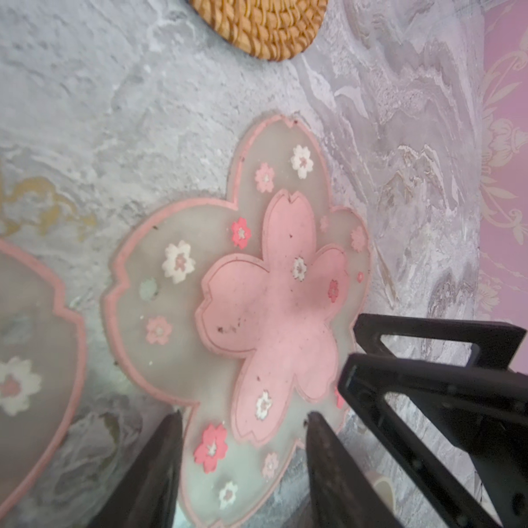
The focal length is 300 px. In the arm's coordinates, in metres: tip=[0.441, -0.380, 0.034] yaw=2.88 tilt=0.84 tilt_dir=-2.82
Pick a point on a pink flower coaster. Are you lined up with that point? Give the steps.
Pink flower coaster: pixel (246, 270)
Going straight down, the gripper lands at: (210, 409)
Error right in the image ≈ 0.018 m
Error up in the image ≈ 0.046 m
Image right, in the arm's axes = (cos(yaw), sin(yaw)) = (cos(2.88), sin(2.88)) = (-0.966, 0.259)
Image up, in the arm's axes = (-sin(yaw), cos(yaw)) = (-0.259, -0.966)
Move = error right × image right + error up × image up = 0.018 × (-0.966, 0.259) + 0.046 × (-0.259, -0.966) = (-0.029, -0.040) m
Goal = tip + move = (0.441, -0.380) + (-0.029, -0.040) = (0.412, -0.420) m
Length of the move = √((-0.029)² + (-0.040)²) = 0.049 m
Lined up (within 0.02 m)? 0.049 ≥ 0.02, so no
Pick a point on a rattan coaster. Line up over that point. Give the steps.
Rattan coaster: pixel (273, 28)
Going straight down, the gripper lands at: (210, 409)
Error right in the image ≈ 0.027 m
Error up in the image ≈ 0.134 m
Image right, in the arm's axes = (cos(yaw), sin(yaw)) = (cos(2.88), sin(2.88)) = (-0.966, 0.259)
Image up, in the arm's axes = (-sin(yaw), cos(yaw)) = (-0.259, -0.966)
Move = error right × image right + error up × image up = 0.027 × (-0.966, 0.259) + 0.134 × (-0.259, -0.966) = (-0.061, -0.122) m
Goal = tip + move = (0.441, -0.380) + (-0.061, -0.122) = (0.380, -0.502) m
Length of the move = √((-0.061)² + (-0.122)²) = 0.136 m
Lined up before moving (within 0.02 m)? 0.136 ≥ 0.02, so no
